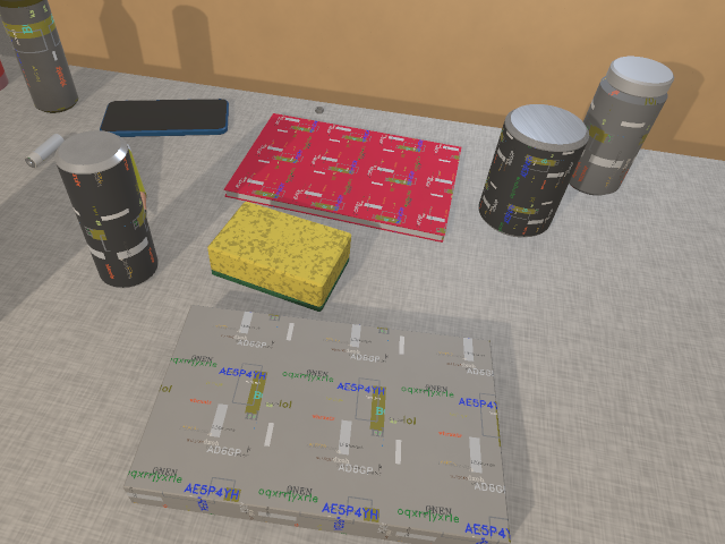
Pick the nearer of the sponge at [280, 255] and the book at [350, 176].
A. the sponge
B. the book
A.
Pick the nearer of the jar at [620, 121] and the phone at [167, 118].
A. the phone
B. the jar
B.
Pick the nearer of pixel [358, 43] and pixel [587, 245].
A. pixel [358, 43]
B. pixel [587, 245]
B.
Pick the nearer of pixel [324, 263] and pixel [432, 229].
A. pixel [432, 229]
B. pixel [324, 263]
B.
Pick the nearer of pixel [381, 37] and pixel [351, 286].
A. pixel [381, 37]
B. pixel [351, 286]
B.
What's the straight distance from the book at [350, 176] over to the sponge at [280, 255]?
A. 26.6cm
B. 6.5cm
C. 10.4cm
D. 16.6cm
D.
